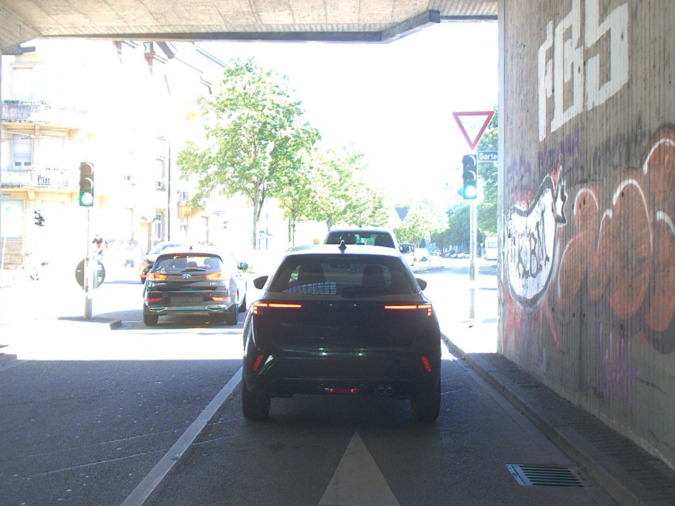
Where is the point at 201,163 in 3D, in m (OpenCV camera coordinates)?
(-8.71, -5.43, 51.48)

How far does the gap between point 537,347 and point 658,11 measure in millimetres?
4487

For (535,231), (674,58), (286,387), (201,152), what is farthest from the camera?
(201,152)

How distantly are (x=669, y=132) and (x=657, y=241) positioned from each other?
2.48ft

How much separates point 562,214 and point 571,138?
30.1 inches

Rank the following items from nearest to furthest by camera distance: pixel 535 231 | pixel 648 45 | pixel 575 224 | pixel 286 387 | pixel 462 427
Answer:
pixel 648 45 → pixel 286 387 → pixel 462 427 → pixel 575 224 → pixel 535 231

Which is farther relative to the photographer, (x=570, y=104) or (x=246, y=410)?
(x=570, y=104)

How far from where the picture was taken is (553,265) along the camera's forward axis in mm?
8548

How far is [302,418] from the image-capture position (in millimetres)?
6511

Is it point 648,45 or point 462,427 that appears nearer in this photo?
point 648,45

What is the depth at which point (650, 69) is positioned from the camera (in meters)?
5.88

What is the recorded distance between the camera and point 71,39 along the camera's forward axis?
43.3 feet

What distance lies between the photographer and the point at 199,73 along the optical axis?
200 feet

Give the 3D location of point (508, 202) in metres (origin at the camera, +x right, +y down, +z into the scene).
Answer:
(2.34, -0.66, 10.94)

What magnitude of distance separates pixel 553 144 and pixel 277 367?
4018 mm

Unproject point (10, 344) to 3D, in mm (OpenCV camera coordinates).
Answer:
(-4671, 1238, 11637)

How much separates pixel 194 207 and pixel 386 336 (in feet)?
158

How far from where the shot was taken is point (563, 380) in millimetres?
8128

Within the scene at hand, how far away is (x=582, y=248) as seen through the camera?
24.7ft

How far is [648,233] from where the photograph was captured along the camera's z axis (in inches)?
232

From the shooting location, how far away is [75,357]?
1112cm

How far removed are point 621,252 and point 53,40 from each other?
1032 cm

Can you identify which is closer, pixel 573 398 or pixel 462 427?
pixel 462 427
